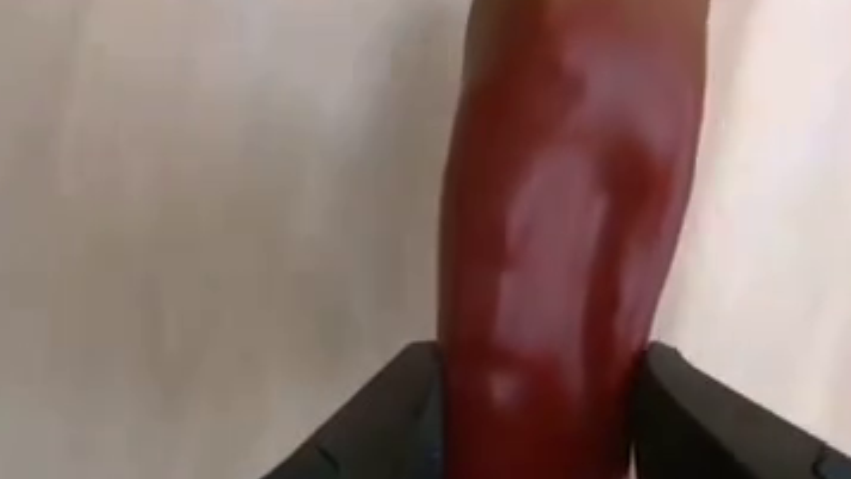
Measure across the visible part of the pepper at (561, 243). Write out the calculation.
Real size ≈ 3.1 cm
Endpoints: (442, 229), (670, 257)
Apparent size = √((670 - 442)² + (257 - 229)²) = 230 px
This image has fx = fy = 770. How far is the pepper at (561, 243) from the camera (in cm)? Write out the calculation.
Depth = focal length × real size / apparent size = 770 × 3.1 / 230 = 10.4 cm
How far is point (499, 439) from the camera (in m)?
0.098
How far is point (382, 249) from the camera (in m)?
0.167
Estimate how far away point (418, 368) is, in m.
0.095
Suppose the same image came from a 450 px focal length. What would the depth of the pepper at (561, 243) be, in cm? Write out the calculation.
Depth = focal length × real size / apparent size = 450 × 3.1 / 230 = 6.1 cm
